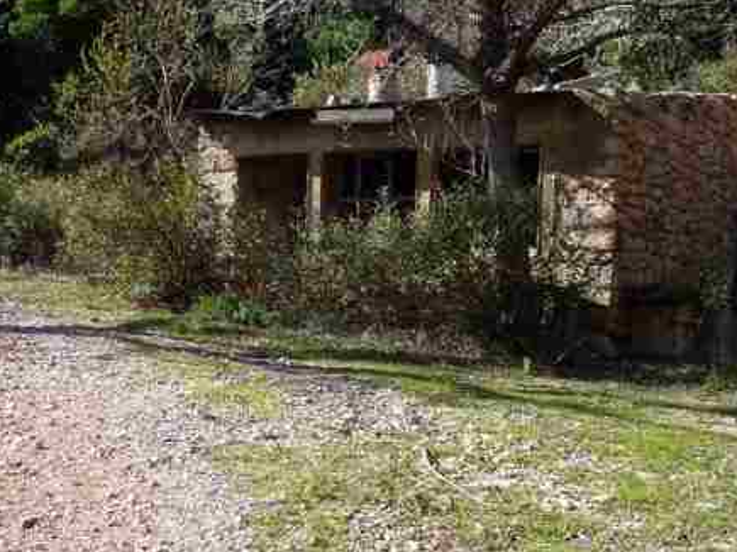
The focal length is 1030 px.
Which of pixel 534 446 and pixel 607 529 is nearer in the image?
pixel 607 529

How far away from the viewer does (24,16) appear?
19069 millimetres

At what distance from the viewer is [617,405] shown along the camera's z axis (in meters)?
7.61

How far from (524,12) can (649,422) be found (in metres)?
5.66

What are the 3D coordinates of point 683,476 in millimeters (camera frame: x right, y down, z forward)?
(1625, 1037, 5318)

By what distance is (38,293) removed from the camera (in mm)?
11914

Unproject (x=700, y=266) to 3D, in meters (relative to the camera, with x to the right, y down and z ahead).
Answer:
(3.96, -0.11, 12.36)

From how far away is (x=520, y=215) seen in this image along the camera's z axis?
9494mm

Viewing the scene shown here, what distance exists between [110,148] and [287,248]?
617 centimetres

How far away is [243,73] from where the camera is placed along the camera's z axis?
16.6 metres

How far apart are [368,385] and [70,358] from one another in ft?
7.79

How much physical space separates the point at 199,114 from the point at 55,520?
9.74 m

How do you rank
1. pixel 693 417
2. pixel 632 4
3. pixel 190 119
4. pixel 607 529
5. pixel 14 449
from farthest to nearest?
pixel 190 119 → pixel 632 4 → pixel 693 417 → pixel 14 449 → pixel 607 529

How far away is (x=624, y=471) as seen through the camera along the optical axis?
17.8 ft

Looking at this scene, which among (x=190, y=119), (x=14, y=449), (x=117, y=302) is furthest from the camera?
(x=190, y=119)

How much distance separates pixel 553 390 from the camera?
26.6 ft

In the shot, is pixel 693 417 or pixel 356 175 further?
pixel 356 175

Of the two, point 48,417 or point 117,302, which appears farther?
point 117,302

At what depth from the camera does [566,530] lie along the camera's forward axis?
4.41 m

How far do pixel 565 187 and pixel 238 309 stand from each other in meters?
3.64

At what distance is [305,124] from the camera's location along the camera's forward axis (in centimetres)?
1278

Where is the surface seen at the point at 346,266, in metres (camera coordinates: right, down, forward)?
(-0.22, -0.09, 10.15)

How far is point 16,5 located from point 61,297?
32.4 ft
